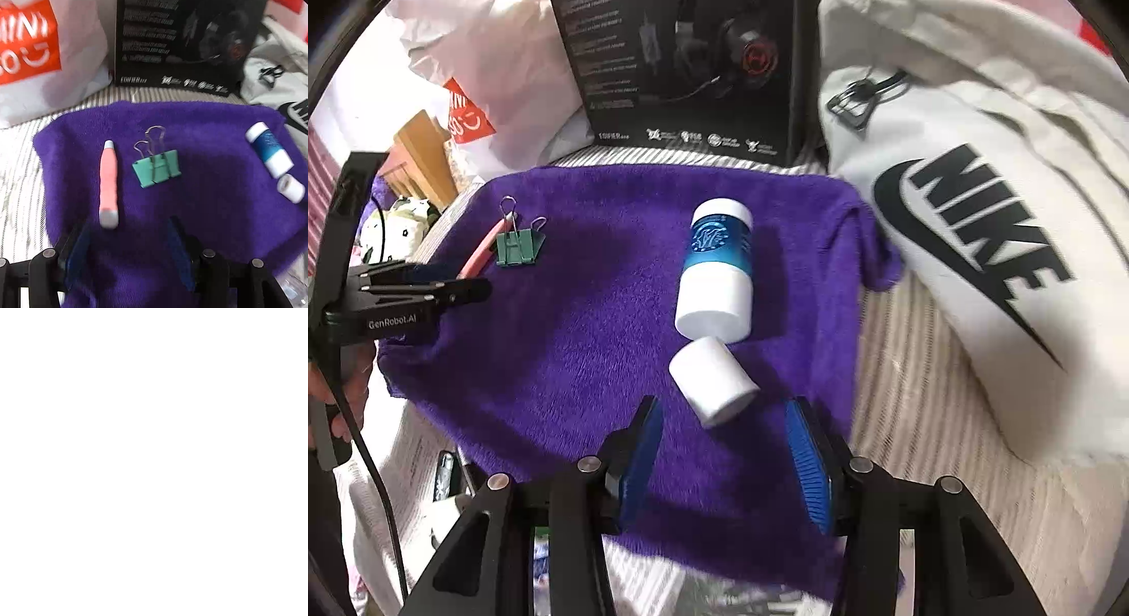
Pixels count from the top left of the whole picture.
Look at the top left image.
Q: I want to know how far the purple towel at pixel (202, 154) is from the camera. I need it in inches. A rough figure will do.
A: ~7 inches
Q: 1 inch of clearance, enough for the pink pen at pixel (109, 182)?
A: Yep
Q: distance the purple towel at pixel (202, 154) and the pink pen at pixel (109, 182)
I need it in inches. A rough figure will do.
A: ~4 inches
